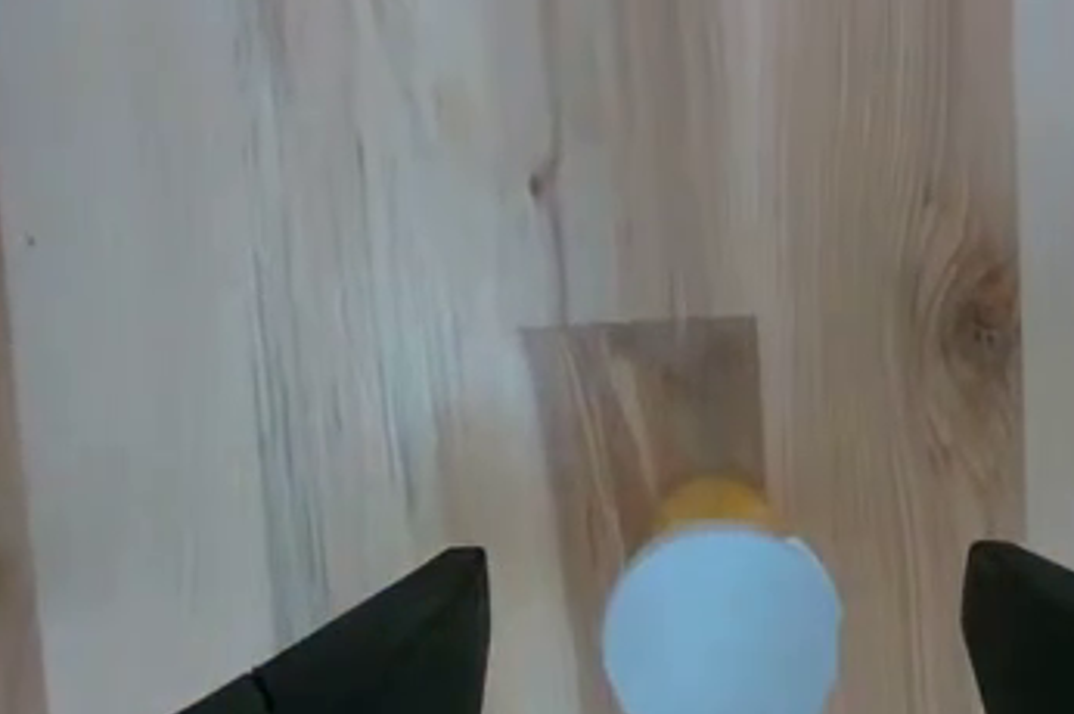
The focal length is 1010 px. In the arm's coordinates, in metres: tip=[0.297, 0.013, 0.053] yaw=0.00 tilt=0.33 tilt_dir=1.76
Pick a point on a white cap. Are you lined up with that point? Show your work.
White cap: at (724, 610)
Spot straight below the gripper: (727, 590)
Error right in the picture: about 0.000 m
Error up in the picture: about -0.002 m
Picture right, in the arm's axes = (cos(yaw), sin(yaw)) = (cos(0.00), sin(0.00)) = (1.000, 0.000)
Picture up, in the arm's axes = (-sin(yaw), cos(yaw)) = (0.000, 1.000)
Move = error right * picture right + error up * picture up = 0.000 * (1.000, 0.000) + (-0.002) * (0.000, 1.000) = (0.000, -0.002) m
Goal = tip + move = (0.297, 0.013) + (0.000, -0.002) = (0.297, 0.011) m
Distance to move = sqrt(0.000^2 + (-0.002)^2) = 0.002 m
Lined up (within 0.02 m)? 0.002 < 0.02, so yes
